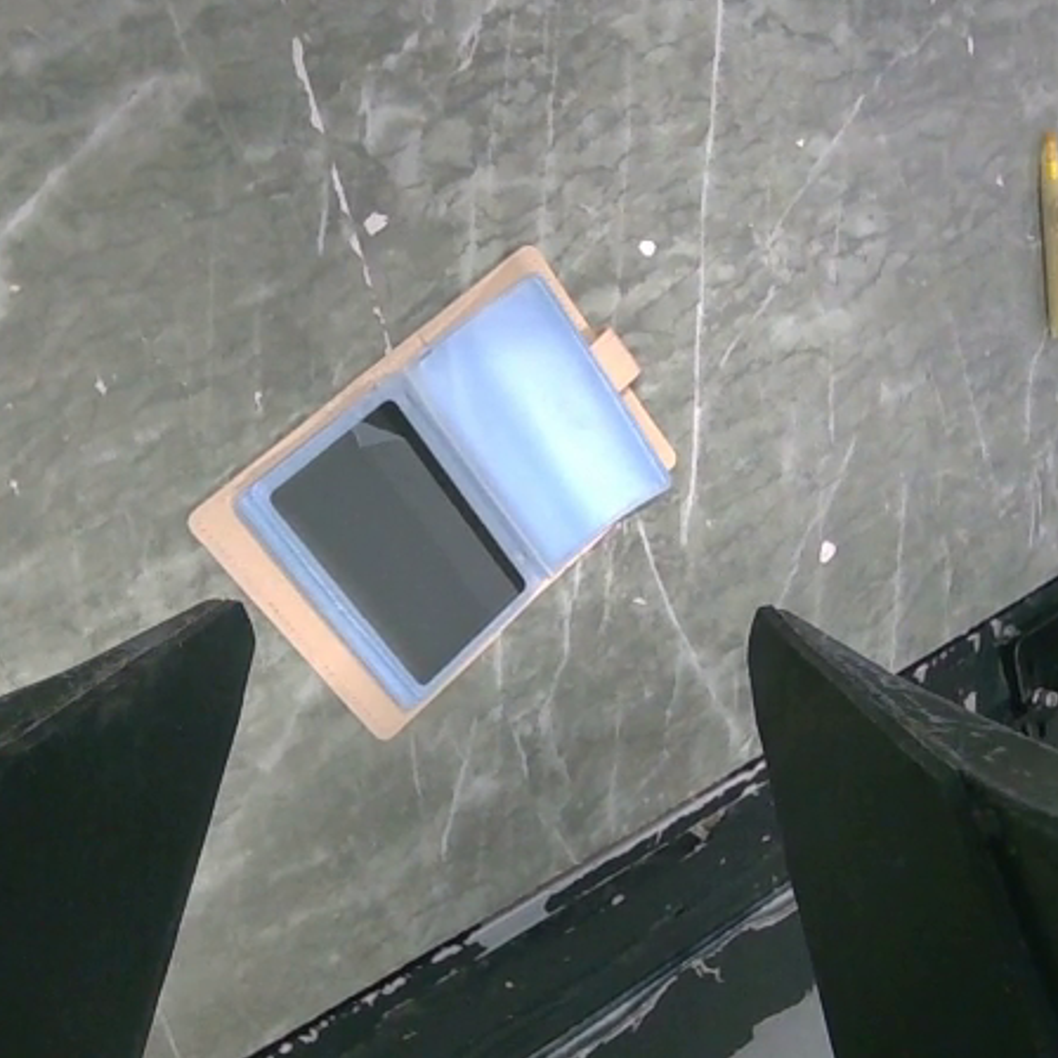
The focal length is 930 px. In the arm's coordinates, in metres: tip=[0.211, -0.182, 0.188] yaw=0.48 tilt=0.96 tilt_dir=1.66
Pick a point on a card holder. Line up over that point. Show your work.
Card holder: pixel (419, 511)
Spot straight below the gripper: (292, 564)
Offset right in the picture: about 0.043 m
Offset up in the picture: about 0.017 m
Picture right, in the arm's axes = (cos(yaw), sin(yaw)) = (cos(0.48), sin(0.48)) = (0.887, 0.462)
Picture up, in the arm's axes = (-sin(yaw), cos(yaw)) = (-0.462, 0.887)
Move = offset right * picture right + offset up * picture up = 0.043 * (0.887, 0.462) + 0.017 * (-0.462, 0.887) = (0.030, 0.035) m
New position = tip + move = (0.211, -0.182) + (0.030, 0.035) = (0.241, -0.147) m
Length of the move = sqrt(0.030^2 + 0.035^2) = 0.046 m
Already lined up (within 0.02 m)? 0.046 >= 0.02, so no
